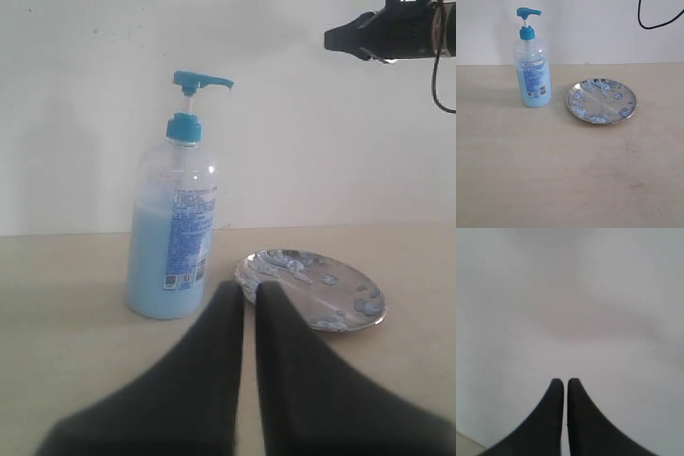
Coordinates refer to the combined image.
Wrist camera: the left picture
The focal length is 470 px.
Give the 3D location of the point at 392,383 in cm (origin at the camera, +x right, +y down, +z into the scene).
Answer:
(17.4, 16.3, 49.4)

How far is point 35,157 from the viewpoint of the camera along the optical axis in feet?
2.106

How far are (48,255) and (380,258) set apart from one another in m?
0.532

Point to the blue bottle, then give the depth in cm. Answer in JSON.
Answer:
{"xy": [172, 242], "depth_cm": 50.5}

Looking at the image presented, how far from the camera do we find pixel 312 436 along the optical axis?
0.170 feet

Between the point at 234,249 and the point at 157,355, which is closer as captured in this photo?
the point at 157,355

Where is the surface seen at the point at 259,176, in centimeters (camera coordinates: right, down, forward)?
(5.4, -8.7, 78.9)

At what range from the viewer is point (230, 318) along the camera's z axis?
0.309ft

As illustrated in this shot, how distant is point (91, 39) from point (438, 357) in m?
0.579

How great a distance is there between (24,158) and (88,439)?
649mm

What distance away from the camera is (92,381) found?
17.29 inches

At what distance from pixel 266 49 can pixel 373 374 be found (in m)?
0.470

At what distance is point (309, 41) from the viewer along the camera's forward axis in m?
0.703

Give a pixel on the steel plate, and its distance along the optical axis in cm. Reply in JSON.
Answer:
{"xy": [313, 291], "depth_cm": 62.9}

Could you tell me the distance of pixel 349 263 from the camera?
765 millimetres

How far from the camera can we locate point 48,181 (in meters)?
0.663

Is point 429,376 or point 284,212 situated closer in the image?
point 429,376

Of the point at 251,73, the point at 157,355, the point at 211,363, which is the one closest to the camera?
the point at 211,363

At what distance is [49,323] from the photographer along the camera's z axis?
1.677ft
